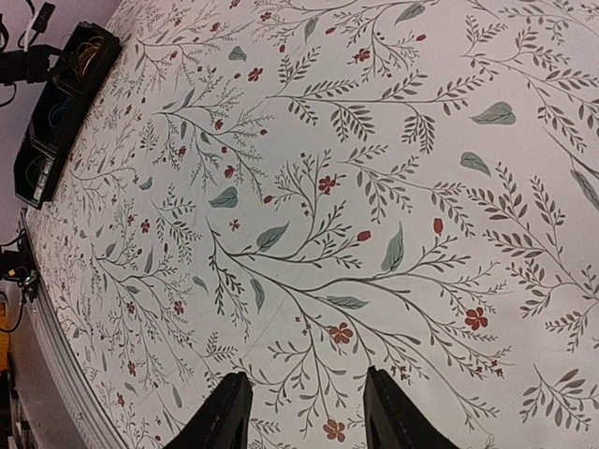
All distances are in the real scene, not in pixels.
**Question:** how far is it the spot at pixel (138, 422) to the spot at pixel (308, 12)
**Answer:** approx. 493 mm

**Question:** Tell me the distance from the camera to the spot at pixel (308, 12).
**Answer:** approx. 270 mm

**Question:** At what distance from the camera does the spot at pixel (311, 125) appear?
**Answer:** approx. 246 mm

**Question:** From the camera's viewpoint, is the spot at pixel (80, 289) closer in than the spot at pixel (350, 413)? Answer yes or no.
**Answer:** no

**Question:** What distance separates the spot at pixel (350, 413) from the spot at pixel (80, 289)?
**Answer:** approx. 421 mm

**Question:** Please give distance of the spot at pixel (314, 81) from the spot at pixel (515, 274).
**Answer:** approx. 211 mm

